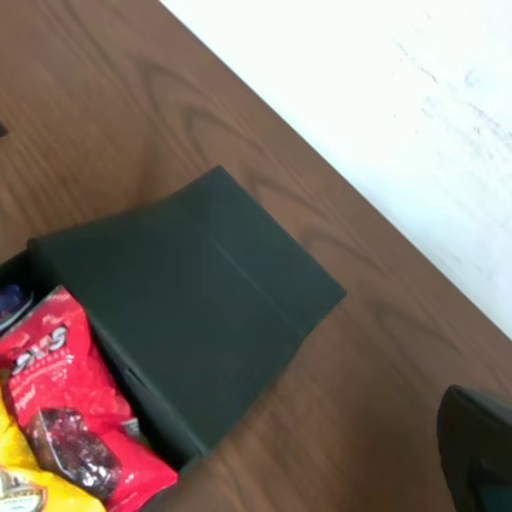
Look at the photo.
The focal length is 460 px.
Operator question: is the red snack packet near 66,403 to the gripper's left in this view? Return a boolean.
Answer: True
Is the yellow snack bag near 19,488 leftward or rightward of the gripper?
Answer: Left
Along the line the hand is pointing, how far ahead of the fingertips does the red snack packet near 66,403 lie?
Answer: About 17.0cm
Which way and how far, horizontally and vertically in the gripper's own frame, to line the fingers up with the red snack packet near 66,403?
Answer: 9.6cm to the left; 15.1cm down
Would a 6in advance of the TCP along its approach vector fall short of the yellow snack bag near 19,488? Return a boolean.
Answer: False
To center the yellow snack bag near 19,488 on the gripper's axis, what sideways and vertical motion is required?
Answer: 11.4cm to the left; 17.4cm down
